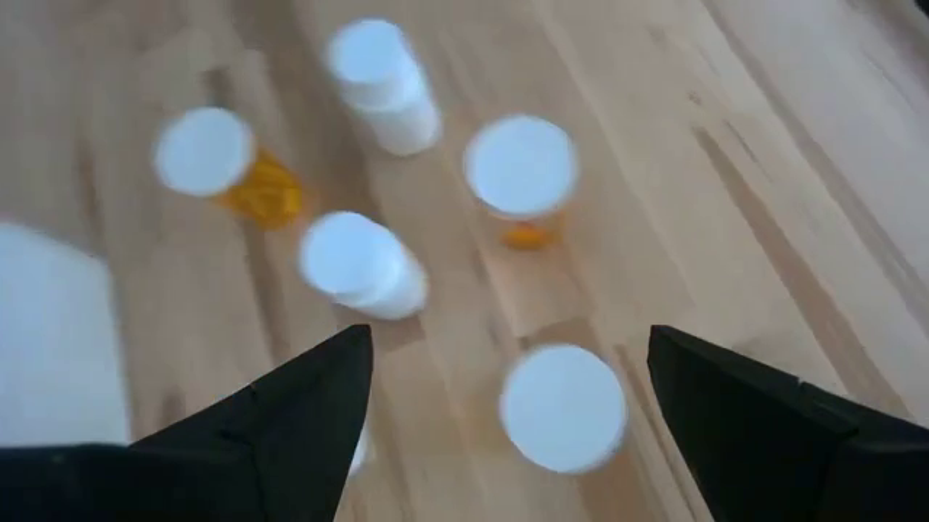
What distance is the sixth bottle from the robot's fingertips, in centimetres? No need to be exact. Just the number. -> 7
